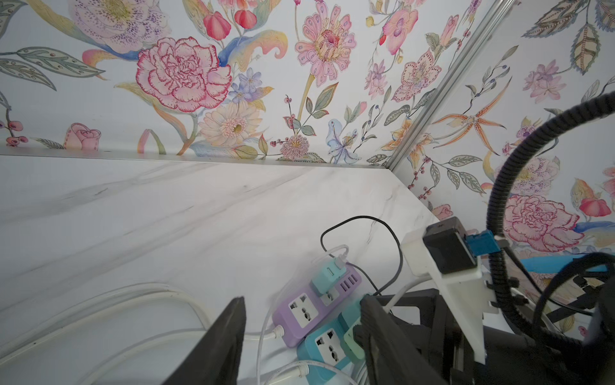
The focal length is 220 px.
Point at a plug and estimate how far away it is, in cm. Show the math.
Position in the image: (332, 271)
Edge pixels: (315, 289), (343, 260)
Apparent span = √((343 - 315)² + (289 - 260)²) = 40 px
Actual span ≈ 5.6 cm
Distance from the camera = focal length · actual span / apparent span = 220 · 5.6 / 40 = 30.8 cm
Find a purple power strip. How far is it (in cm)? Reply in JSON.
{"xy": [304, 308], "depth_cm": 29.6}
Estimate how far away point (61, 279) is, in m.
0.247
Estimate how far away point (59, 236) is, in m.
0.278
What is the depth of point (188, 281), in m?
0.295
